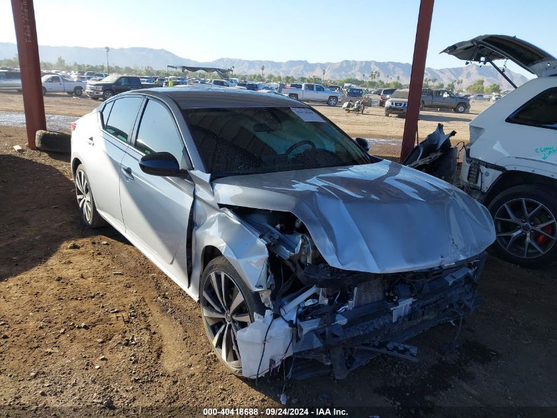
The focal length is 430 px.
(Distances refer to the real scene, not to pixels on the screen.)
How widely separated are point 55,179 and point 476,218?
6.72m

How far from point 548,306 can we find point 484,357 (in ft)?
4.12

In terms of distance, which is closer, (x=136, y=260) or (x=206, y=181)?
(x=206, y=181)

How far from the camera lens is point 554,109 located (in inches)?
177

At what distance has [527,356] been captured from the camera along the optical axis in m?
3.20

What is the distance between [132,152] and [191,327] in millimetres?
1610

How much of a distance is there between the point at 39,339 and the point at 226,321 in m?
1.45

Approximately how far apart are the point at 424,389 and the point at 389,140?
12747 mm

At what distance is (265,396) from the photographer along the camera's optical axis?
2648 millimetres

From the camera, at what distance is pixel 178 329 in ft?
10.9

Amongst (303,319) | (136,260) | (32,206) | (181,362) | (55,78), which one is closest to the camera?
(303,319)

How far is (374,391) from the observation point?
2732mm

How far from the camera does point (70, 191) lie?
21.7 feet

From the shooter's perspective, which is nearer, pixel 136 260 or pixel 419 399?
pixel 419 399

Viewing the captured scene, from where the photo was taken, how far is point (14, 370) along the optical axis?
9.16 feet

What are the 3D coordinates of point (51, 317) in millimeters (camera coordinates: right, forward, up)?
(-1804, 3393, -863)

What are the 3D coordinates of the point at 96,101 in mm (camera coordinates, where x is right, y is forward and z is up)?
(-11586, 27234, 6842)

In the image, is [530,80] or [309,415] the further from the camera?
[530,80]

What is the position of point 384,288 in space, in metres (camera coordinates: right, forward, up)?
(0.66, 2.68, -0.50)

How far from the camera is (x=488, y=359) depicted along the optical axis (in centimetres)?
312

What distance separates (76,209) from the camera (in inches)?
232

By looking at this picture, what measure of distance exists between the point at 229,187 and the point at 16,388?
1.81 meters

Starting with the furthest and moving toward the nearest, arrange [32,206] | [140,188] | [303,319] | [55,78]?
[55,78]
[32,206]
[140,188]
[303,319]
